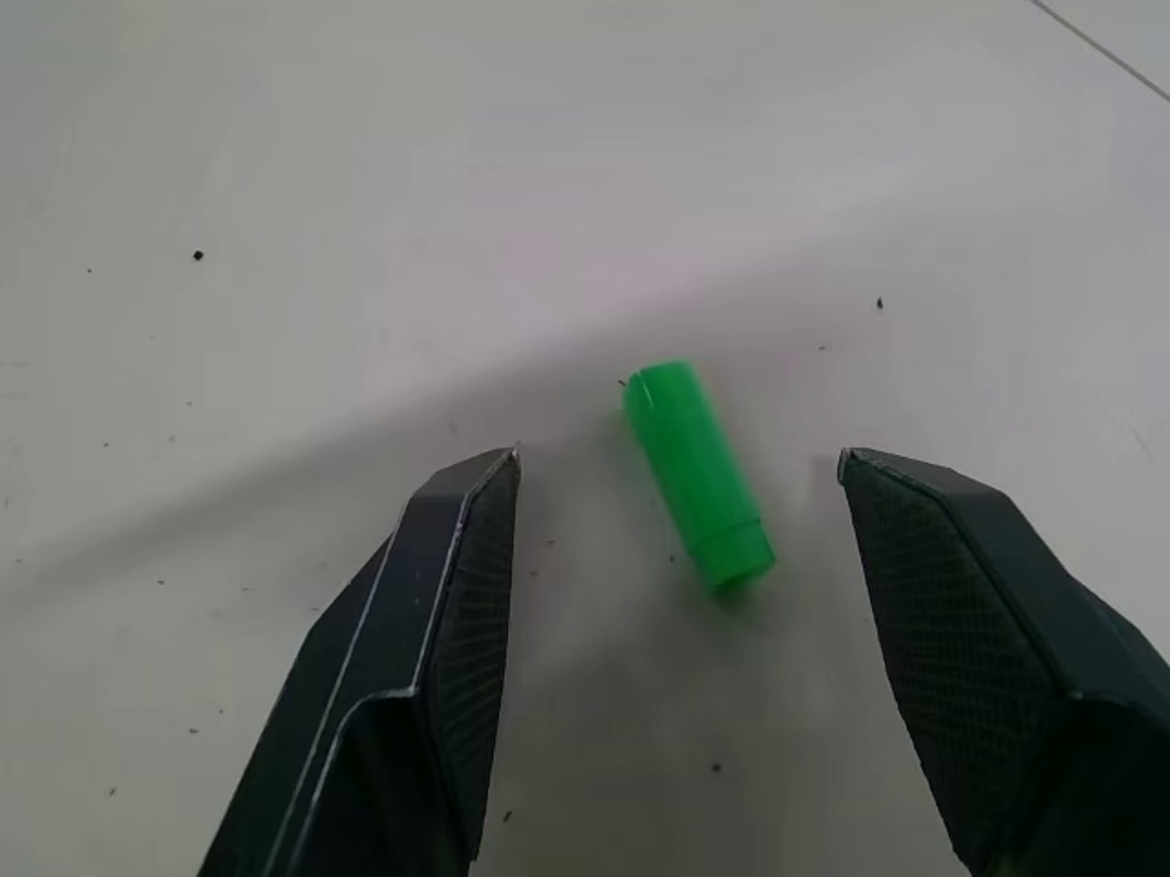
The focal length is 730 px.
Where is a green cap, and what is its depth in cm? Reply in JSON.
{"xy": [713, 507], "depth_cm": 10.3}
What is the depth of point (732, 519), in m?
0.102
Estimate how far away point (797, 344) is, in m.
0.125
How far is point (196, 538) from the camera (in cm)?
10.4
